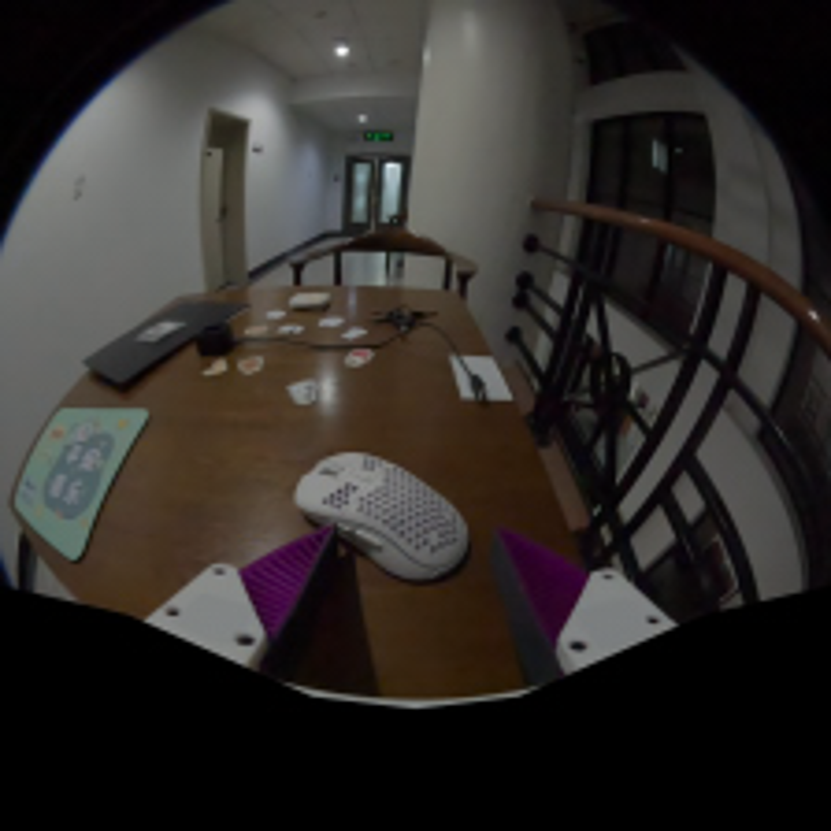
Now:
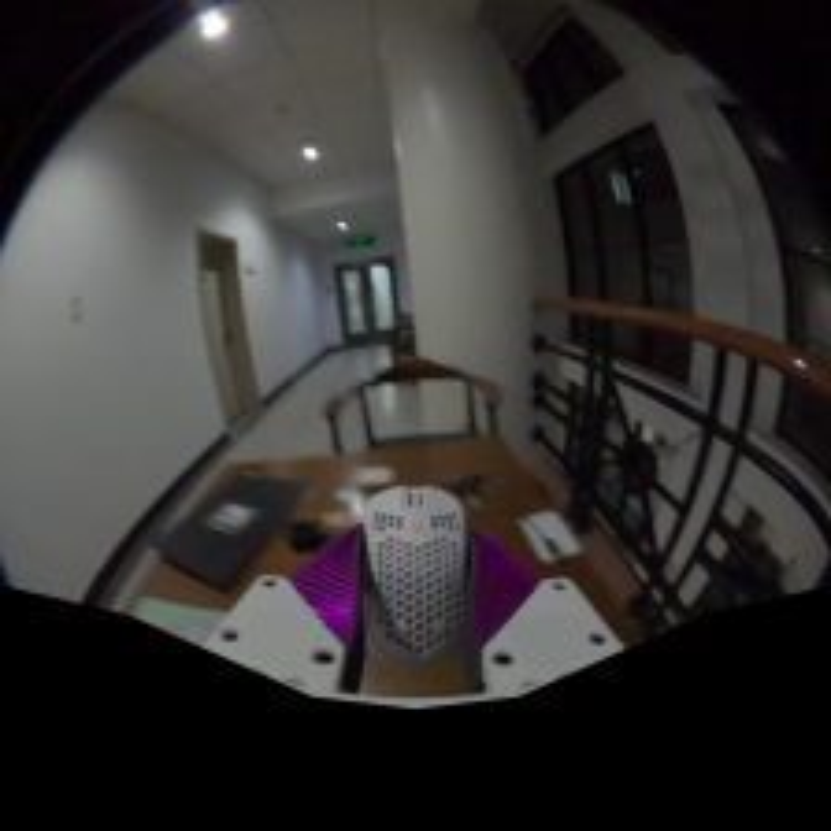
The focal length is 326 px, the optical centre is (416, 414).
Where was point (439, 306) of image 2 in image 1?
[436, 187]
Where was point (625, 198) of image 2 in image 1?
[660, 165]
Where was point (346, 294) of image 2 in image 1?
[354, 185]
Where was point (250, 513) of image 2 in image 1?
[177, 326]
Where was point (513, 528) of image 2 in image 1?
[440, 361]
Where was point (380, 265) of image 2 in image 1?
[394, 162]
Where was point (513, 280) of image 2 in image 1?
[518, 177]
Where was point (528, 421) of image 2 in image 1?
[507, 321]
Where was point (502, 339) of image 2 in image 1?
[495, 230]
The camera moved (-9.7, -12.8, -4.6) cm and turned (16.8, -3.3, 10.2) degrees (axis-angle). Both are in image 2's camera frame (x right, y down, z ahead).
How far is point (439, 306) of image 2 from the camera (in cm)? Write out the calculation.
Match in image 1: (436, 187)
Lens distortion: too large to triangulate
Depth by eye ≈ 156.3 cm
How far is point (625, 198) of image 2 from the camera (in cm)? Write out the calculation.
Match in image 1: (660, 165)
Lens distortion: too large to triangulate
Depth by eye ≈ 303.2 cm
